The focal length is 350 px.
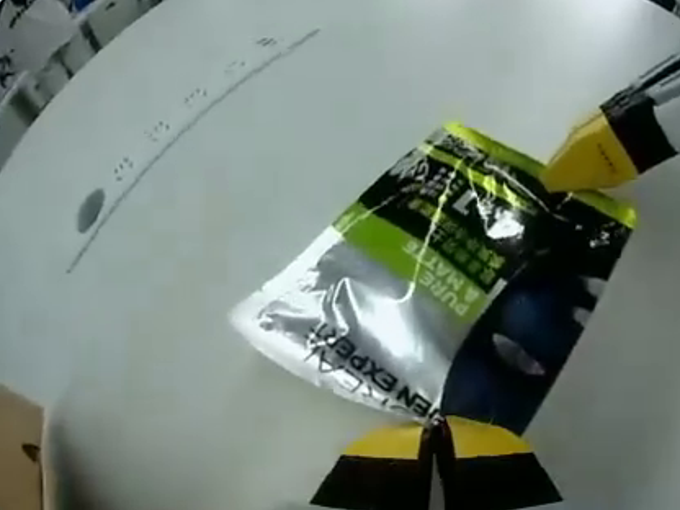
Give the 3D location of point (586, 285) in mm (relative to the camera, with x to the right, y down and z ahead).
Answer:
(107, 13, 125)

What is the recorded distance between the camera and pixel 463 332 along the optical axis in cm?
12.9

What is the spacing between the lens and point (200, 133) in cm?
23.2

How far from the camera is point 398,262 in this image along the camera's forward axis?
14.8 cm

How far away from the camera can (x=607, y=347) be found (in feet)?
0.367

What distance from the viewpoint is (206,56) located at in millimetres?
300

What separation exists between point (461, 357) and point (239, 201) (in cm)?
14.1

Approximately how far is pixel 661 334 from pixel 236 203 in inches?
9.10

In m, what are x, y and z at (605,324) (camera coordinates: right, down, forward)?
(0.114, 0.030, 0.116)

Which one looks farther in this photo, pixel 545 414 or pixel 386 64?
pixel 386 64

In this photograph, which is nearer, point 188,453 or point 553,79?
point 188,453

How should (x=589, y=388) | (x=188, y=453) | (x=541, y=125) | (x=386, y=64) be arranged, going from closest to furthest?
(x=589, y=388), (x=188, y=453), (x=541, y=125), (x=386, y=64)

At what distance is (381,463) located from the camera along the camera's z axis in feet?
0.264

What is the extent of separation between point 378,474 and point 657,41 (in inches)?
18.09

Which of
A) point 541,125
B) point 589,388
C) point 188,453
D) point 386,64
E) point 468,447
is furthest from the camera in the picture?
point 386,64

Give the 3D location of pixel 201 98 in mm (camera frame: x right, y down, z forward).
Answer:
(-124, -129, 256)

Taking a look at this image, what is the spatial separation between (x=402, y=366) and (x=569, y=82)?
0.223 metres

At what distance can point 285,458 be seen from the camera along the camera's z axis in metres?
0.126

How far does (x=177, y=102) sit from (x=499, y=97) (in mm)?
264

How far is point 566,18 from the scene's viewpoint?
0.755ft

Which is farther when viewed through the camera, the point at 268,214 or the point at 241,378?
the point at 268,214

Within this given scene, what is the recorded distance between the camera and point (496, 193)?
0.152m

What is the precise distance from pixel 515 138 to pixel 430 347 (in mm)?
127
